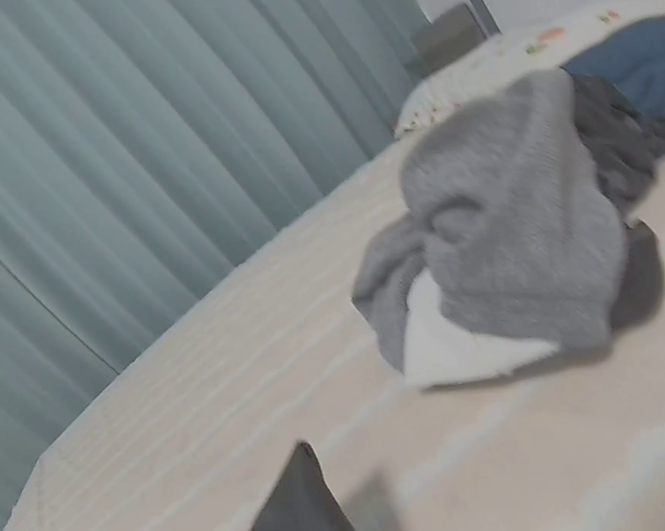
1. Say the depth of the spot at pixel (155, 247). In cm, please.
From where the picture was taken, the spot at pixel (155, 247) is about 130.9 cm away.
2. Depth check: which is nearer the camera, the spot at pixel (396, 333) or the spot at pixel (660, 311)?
Looking at the spot at pixel (396, 333) and the spot at pixel (660, 311), the camera sits closer to the spot at pixel (660, 311).
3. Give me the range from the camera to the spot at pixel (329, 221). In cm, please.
The distance between the lens and the spot at pixel (329, 221) is 80.4 cm.
